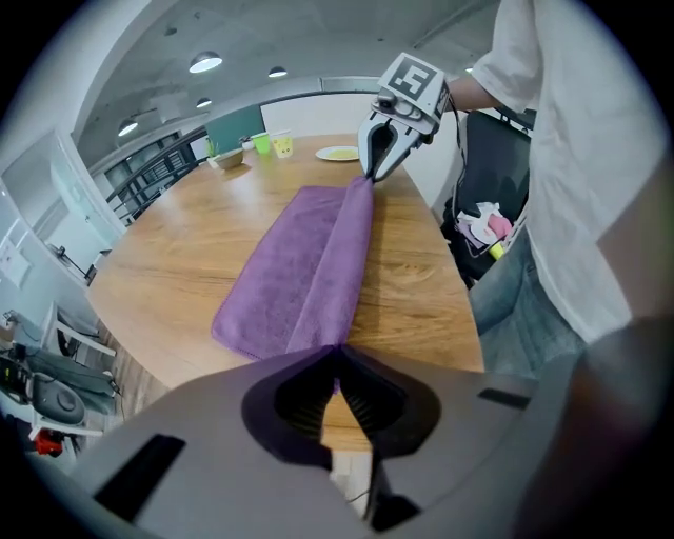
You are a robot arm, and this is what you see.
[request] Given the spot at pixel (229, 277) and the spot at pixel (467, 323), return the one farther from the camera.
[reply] The spot at pixel (229, 277).
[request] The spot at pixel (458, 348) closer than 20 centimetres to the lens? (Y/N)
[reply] Y.
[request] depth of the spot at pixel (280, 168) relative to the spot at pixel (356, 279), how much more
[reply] About 23.4 centimetres.
